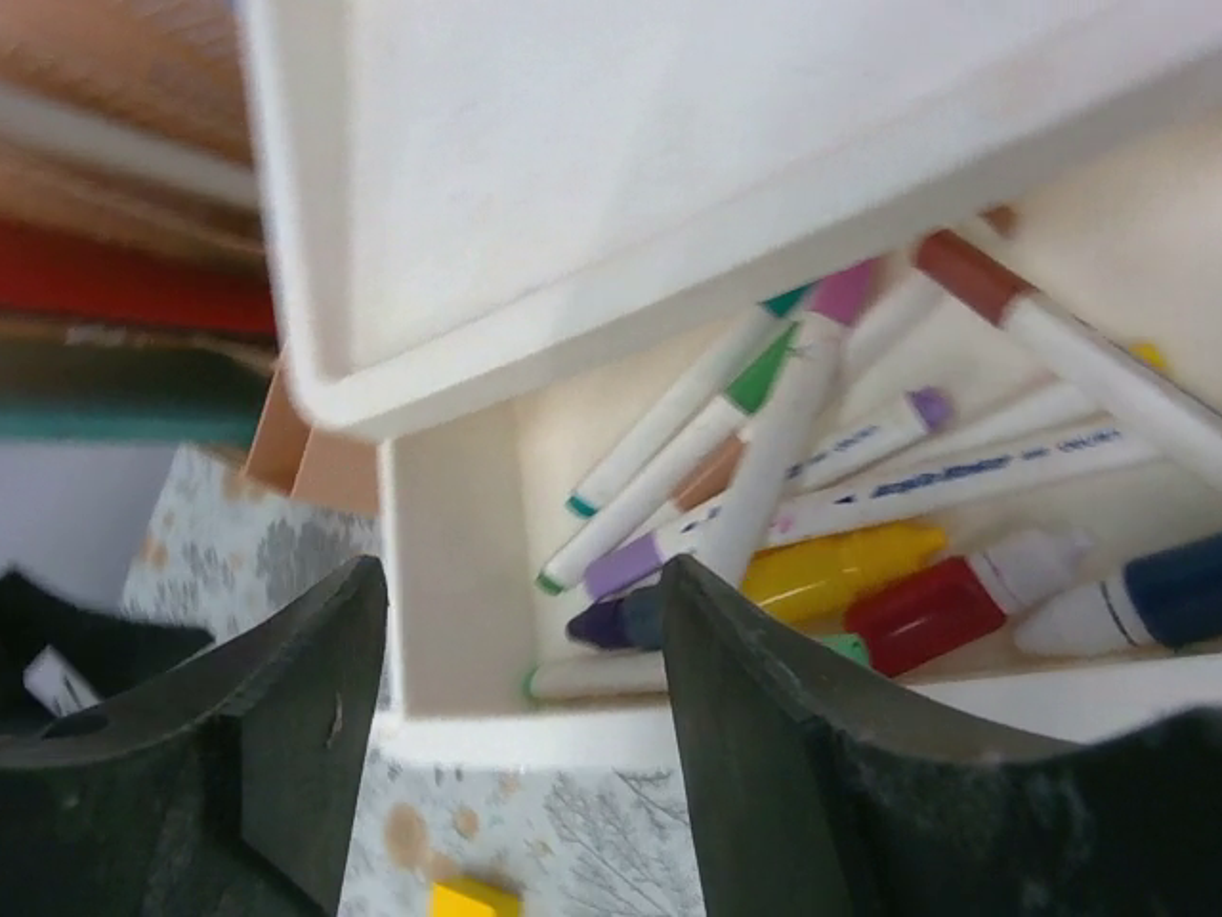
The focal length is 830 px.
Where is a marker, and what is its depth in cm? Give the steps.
Position in the image: (1188, 593)
Opposite edges: (1135, 560), (1157, 642)
Apparent span = sqrt((1157 - 1135)**2 + (642 - 560)**2) = 85 px
Physical span ~ 1.8 cm
Depth = focal length * physical span / apparent span = 830 * 1.8 / 85 = 17.6 cm
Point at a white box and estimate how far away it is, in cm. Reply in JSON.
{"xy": [1173, 239], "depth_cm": 19.6}
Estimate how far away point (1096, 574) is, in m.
0.189
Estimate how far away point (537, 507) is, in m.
0.306
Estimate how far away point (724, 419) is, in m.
0.255
